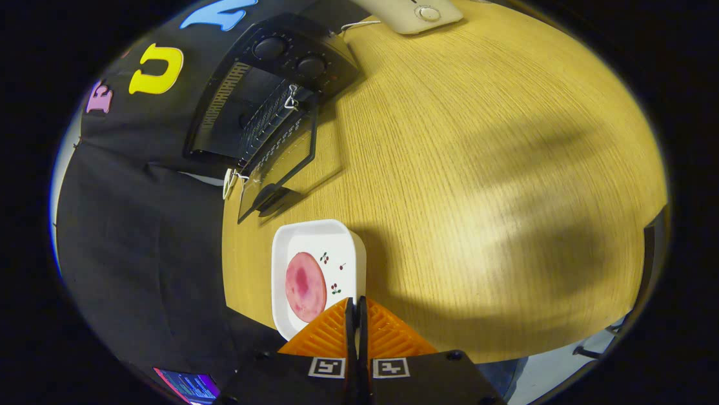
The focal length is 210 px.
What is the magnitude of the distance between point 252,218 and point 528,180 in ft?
1.645

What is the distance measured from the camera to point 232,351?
57.8 cm

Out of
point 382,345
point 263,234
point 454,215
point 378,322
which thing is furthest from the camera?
point 263,234

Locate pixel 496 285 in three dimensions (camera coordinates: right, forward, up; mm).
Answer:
(100, 119, -67)

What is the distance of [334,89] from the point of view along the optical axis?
0.860 feet

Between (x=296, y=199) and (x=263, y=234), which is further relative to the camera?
(x=263, y=234)

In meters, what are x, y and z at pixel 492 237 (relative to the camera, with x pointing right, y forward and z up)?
(0.096, 0.130, -0.027)

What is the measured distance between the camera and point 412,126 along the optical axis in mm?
191

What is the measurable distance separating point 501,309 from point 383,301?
11.2 cm

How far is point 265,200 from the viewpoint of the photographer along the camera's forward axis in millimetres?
282

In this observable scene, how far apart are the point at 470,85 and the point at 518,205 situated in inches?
5.12

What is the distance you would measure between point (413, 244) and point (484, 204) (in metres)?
0.072

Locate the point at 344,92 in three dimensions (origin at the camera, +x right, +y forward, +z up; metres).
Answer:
(-0.022, 0.272, 0.186)

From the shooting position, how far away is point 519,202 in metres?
0.121

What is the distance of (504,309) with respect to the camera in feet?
0.356

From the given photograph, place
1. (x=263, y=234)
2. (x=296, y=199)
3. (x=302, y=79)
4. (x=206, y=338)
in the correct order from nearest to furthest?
1. (x=302, y=79)
2. (x=296, y=199)
3. (x=263, y=234)
4. (x=206, y=338)

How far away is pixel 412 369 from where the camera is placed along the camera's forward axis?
0.170 feet

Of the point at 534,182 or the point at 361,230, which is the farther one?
the point at 361,230

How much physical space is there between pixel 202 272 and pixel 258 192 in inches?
30.10

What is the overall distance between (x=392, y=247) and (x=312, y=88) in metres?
0.261

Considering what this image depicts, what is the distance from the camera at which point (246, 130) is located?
1.396 feet

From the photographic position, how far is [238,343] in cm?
62.5

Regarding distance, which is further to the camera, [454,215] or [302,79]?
[302,79]
